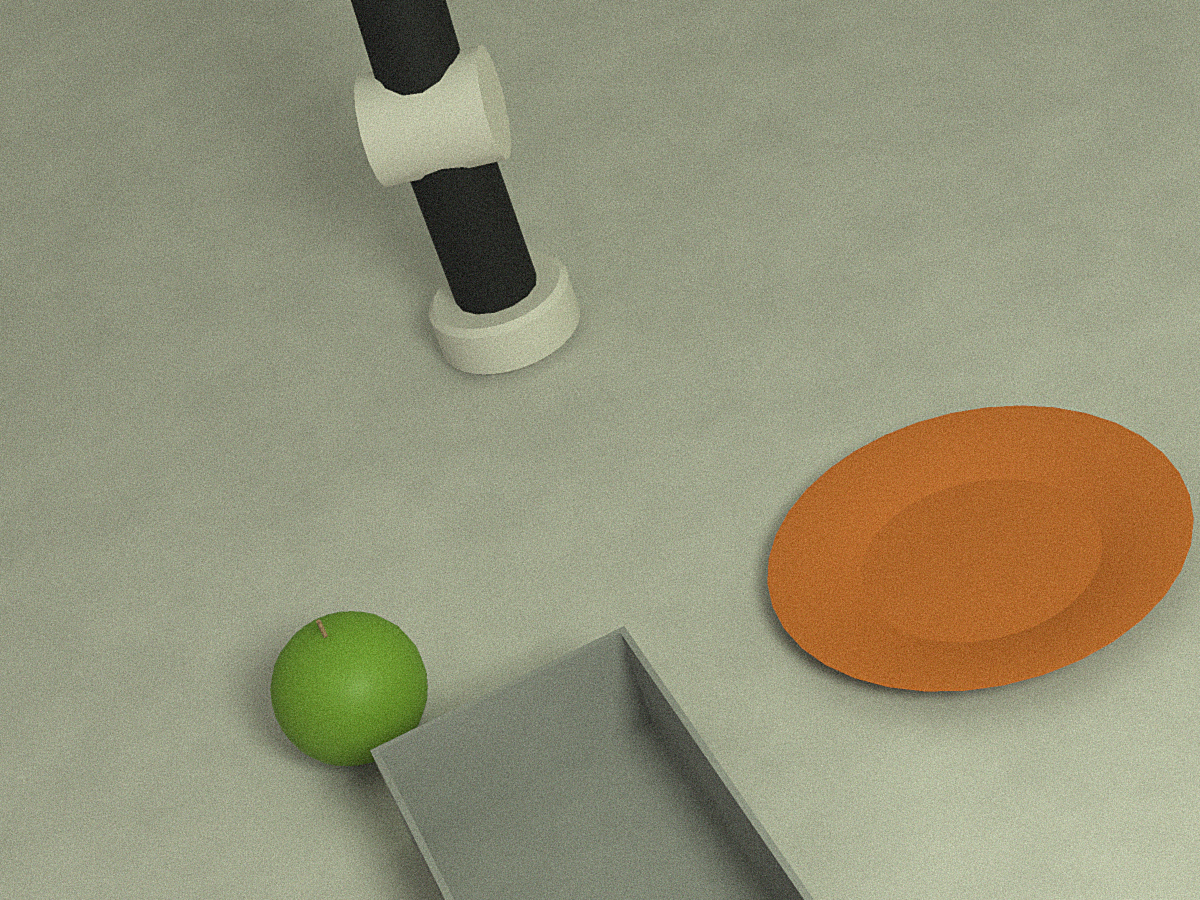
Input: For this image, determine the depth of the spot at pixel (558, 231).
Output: 5.2 feet
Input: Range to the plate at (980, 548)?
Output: 4.0 feet
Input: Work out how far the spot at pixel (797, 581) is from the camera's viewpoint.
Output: 4.0 feet
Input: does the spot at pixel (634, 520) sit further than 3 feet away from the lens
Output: yes
